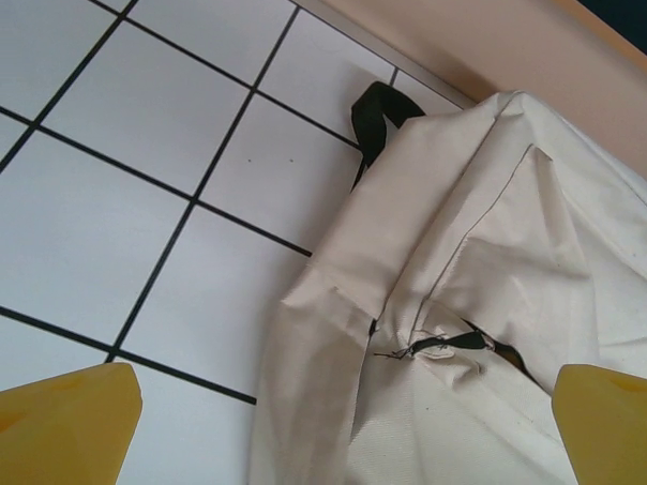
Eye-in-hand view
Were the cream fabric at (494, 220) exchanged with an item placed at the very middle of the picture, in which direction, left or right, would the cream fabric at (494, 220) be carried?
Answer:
left
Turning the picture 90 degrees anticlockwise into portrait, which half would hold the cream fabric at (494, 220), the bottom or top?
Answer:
top
